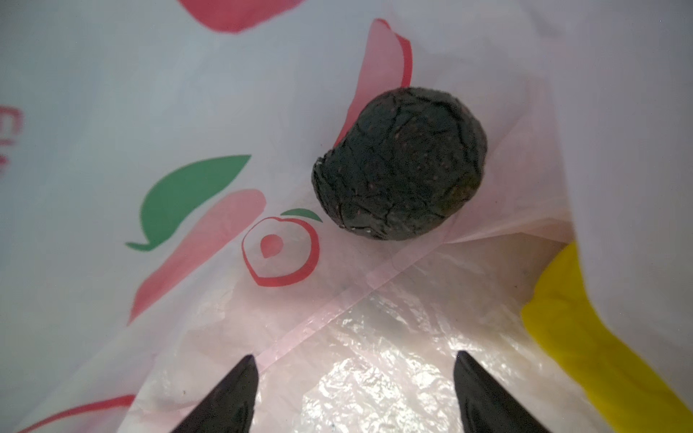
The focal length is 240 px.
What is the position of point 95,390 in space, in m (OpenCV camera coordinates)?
(-0.216, 0.132, 0.206)

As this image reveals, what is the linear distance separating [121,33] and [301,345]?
0.287 meters

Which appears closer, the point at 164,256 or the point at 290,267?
the point at 290,267

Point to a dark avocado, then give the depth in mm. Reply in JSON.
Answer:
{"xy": [399, 163], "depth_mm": 92}

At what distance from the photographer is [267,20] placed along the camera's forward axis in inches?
6.74

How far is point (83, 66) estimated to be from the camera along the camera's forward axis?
226mm

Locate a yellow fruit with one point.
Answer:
(585,337)

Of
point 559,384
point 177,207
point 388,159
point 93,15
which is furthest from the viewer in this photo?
point 93,15

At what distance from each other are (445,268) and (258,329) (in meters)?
0.125

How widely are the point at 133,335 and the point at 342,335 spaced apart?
0.179 m

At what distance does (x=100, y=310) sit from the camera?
8.26 inches

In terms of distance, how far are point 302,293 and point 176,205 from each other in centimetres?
12.2

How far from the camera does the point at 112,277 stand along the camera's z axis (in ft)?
0.680

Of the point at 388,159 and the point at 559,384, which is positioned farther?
the point at 559,384

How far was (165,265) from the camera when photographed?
0.189 meters

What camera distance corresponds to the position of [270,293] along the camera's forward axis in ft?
0.533

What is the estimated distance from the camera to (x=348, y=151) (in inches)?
3.99

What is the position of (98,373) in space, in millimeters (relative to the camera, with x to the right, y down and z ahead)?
(-213, 118, 206)

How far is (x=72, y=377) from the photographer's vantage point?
0.214m
